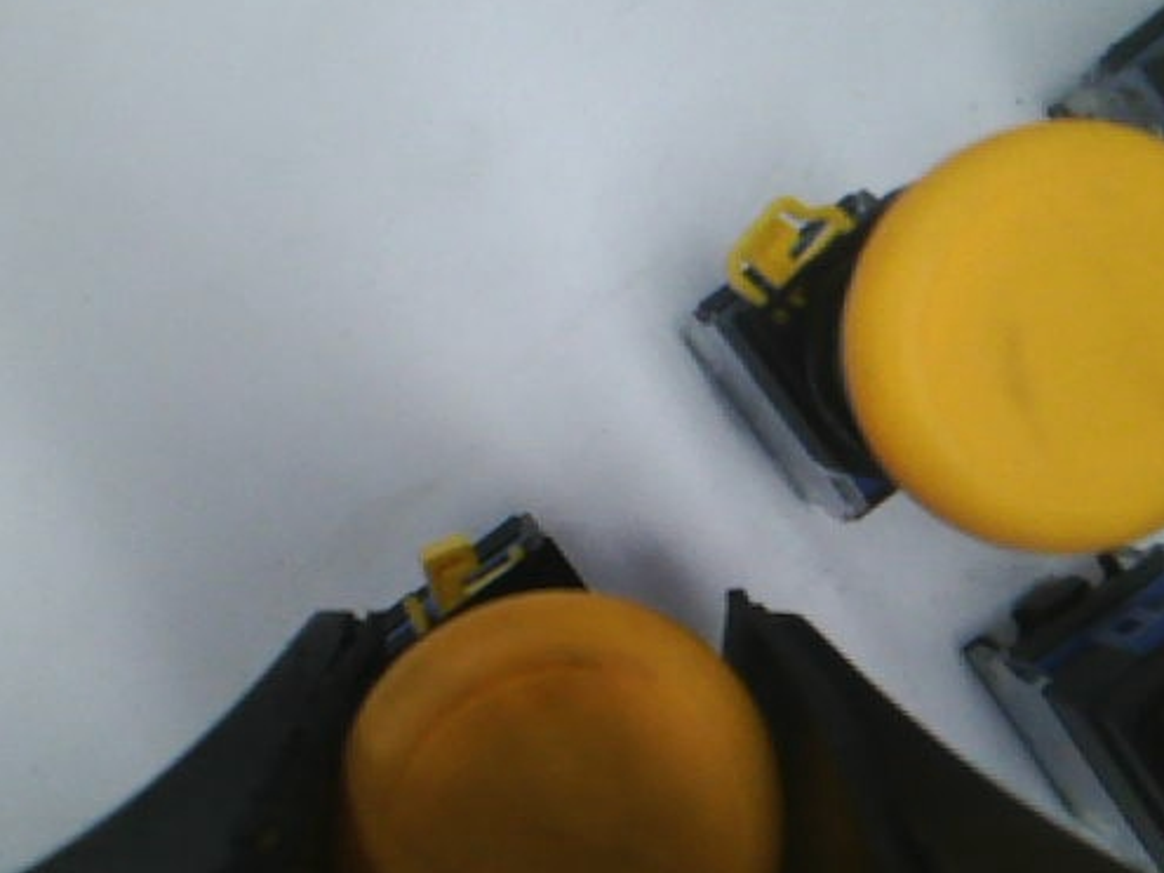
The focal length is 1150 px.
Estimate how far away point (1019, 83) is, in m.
0.17
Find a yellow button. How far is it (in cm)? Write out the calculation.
Position in the image: (1066, 337)
Endpoints: (969, 148), (1158, 527)
Apparent size = √((1158 − 969)² + (527 − 148)²) = 424 px
Real size ≈ 3.7 cm
Depth = focal length × real size ÷ apparent size = 1150 × 3.7 ÷ 424 = 10.0 cm
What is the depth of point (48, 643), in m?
0.17
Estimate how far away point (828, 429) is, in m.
0.14
